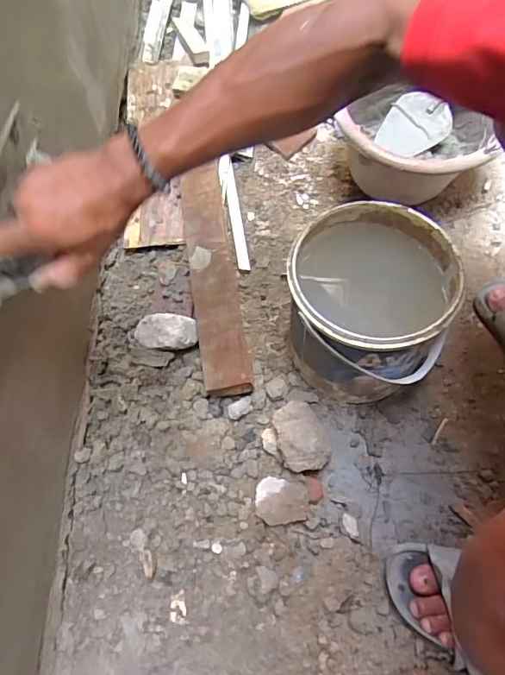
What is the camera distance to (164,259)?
744 mm

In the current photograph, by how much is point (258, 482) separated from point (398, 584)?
192mm

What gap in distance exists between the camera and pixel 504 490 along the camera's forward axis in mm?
605

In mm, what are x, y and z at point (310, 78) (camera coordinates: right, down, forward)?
(42, -188, 353)

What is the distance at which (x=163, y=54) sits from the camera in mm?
897

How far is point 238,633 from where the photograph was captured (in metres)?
0.546

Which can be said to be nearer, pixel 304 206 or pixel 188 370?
pixel 188 370

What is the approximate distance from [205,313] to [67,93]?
0.998 ft

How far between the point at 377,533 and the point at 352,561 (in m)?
0.051

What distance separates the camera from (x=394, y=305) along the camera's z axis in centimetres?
62.3

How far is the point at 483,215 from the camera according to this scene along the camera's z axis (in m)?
0.738

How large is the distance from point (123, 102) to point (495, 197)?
61.9 centimetres

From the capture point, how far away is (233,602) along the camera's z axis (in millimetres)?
555

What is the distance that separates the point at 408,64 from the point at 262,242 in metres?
0.437

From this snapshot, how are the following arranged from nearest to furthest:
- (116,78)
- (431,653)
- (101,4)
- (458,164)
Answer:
(431,653)
(458,164)
(101,4)
(116,78)

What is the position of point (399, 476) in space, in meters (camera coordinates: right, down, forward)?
(0.186, 0.176, 0.617)

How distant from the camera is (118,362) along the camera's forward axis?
64.6 cm

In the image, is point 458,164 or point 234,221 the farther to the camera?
point 234,221

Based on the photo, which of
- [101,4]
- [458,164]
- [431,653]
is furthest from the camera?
[101,4]

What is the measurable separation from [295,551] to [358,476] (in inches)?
4.73

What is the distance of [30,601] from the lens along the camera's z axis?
19.02 inches

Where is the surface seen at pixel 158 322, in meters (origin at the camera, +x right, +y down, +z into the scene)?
(-0.122, -0.020, 0.633)

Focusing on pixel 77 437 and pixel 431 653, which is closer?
pixel 431 653
